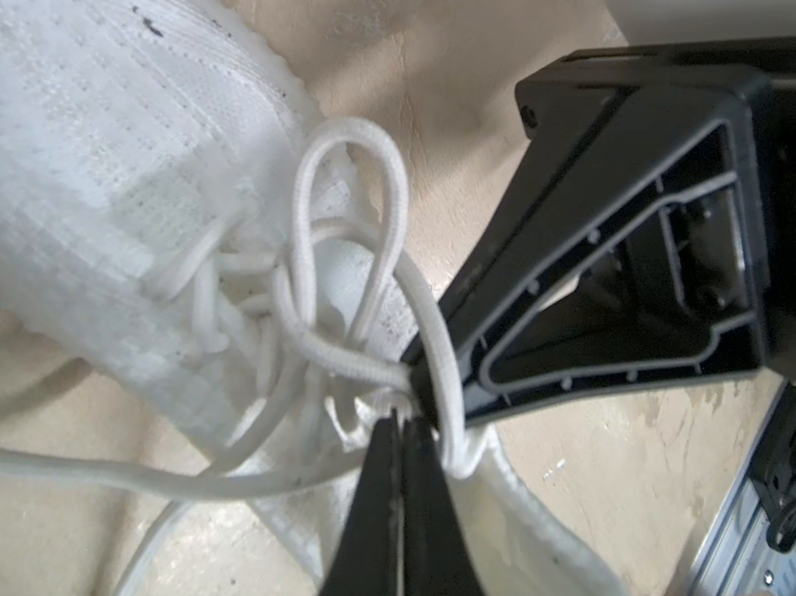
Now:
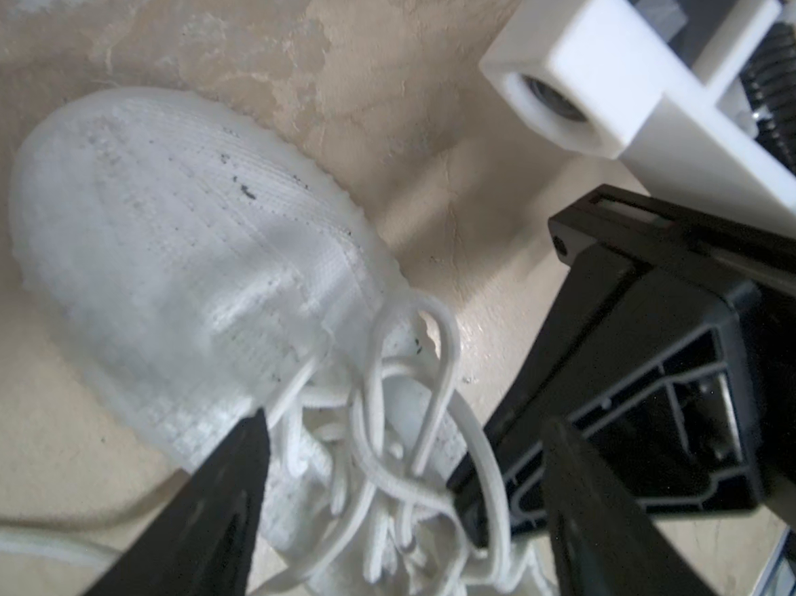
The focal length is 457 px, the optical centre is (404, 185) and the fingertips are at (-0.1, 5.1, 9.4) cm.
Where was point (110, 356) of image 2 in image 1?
out of view
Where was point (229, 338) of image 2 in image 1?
[134, 203]
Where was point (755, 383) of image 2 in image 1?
[765, 206]
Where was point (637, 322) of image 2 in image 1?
[629, 137]
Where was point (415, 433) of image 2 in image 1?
[355, 303]
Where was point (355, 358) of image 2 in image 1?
[283, 217]
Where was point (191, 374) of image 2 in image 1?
[72, 224]
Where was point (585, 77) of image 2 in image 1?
out of view
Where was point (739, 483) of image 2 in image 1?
[742, 337]
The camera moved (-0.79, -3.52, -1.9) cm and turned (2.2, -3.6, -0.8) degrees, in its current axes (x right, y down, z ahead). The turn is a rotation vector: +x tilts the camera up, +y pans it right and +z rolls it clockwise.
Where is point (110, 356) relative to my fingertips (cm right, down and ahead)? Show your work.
In image 1: out of view, so can't triangulate
Depth ≈ 11.8 cm
Right of the camera ≈ -7.6 cm
Down from the camera ≈ 4.2 cm
Offset = (right, down, depth) − fingertips = (-7.6, 4.2, 11.8) − (-0.1, 5.1, 9.4) = (-7.5, -0.9, 2.4) cm
If I closed now, would that point be between the fingertips? no
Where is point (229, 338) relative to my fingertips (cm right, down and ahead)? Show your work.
In image 1: (134, 203)
Lens distortion: small
With the camera's turn undone = (134, 203) rotated by (-2.2, 3.6, 0.8) degrees = (171, 216)
Disparity in y = 216 − 338 = -122 px
Pixels from centre = 216 − 185 = 31 px
Depth = (focal length × move down − pixels from centre × move ahead) ÷ disparity = (457 × (-3.52) − 31 × (-1.9)) ÷ (-122) = (-1608.64 − (-58.9)) ÷ (-122) = -1549.74 ÷ (-122) = 12.7 cm
Right of the camera ≈ -4.9 cm
Down from the camera ≈ 4.0 cm
Offset = (right, down, depth) − fingertips = (-4.9, 4.0, 12.7) − (-0.1, 5.1, 9.4) = (-4.8, -1.1, 3.3) cm
If I closed now, would that point be between the fingertips? no
